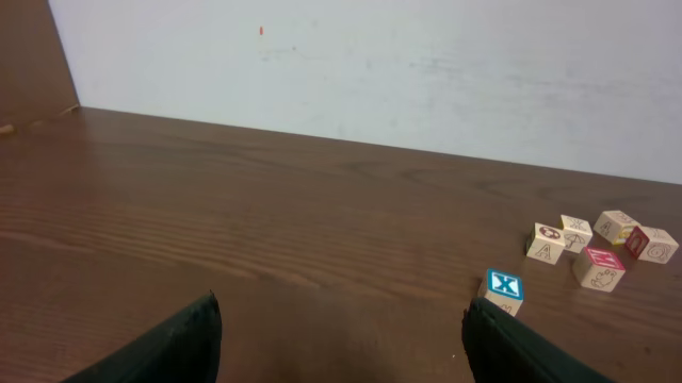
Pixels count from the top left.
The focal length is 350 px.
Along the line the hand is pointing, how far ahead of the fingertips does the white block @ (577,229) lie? around 25.8 centimeters
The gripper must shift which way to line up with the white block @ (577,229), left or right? right
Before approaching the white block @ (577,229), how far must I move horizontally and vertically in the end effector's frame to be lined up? 26.3 centimeters right and 13.5 centimeters down
